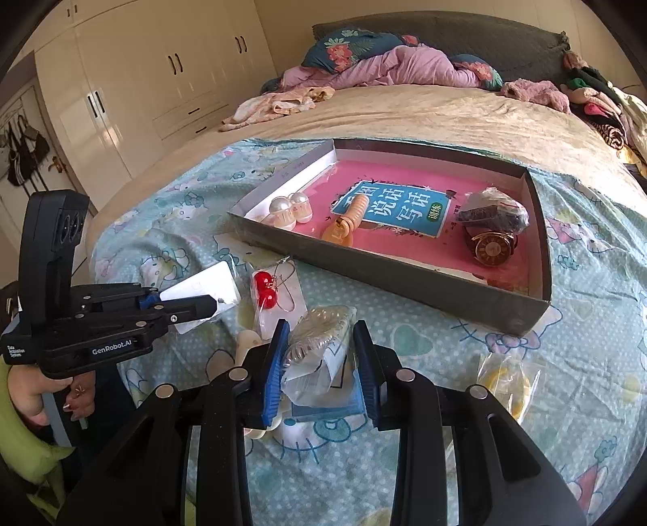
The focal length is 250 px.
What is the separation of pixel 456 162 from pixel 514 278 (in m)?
0.189

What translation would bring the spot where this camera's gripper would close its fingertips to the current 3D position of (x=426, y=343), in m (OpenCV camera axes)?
(0.069, 0.016, 0.022)

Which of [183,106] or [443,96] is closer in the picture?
[443,96]

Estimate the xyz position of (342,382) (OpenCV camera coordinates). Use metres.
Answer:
(0.009, 0.051, 0.100)

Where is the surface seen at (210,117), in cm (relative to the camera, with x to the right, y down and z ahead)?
(-104.4, -140.5, 187.1)

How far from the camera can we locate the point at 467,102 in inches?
24.95

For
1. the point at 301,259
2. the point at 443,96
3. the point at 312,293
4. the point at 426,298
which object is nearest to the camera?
the point at 426,298

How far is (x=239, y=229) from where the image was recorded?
25.5 cm

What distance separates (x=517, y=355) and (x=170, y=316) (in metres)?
0.240

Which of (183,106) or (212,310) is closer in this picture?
(212,310)

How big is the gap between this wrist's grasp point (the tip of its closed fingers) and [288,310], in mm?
67

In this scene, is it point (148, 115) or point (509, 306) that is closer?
point (509, 306)

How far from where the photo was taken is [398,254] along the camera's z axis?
0.207 m

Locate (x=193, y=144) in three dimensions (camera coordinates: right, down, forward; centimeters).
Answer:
(-57.8, -55.0, 92.2)

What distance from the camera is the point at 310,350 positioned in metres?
0.091

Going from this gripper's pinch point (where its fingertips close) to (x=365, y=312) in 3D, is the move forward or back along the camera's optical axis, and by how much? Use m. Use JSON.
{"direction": "forward", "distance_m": 0.049}

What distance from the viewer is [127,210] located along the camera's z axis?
0.532 meters

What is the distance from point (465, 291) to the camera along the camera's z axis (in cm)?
13.8

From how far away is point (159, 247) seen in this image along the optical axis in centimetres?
29.9

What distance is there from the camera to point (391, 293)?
18.6 centimetres

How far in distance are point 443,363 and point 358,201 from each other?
176mm

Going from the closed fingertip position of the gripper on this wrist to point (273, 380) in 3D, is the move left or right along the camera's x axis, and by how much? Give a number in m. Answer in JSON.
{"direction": "left", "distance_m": 0.018}

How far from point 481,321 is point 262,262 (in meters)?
0.199

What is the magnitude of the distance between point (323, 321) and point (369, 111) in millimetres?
705

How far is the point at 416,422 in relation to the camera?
5.2cm

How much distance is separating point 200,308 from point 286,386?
0.106 meters

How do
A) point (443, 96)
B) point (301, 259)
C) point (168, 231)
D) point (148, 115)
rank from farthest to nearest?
point (148, 115) → point (443, 96) → point (168, 231) → point (301, 259)
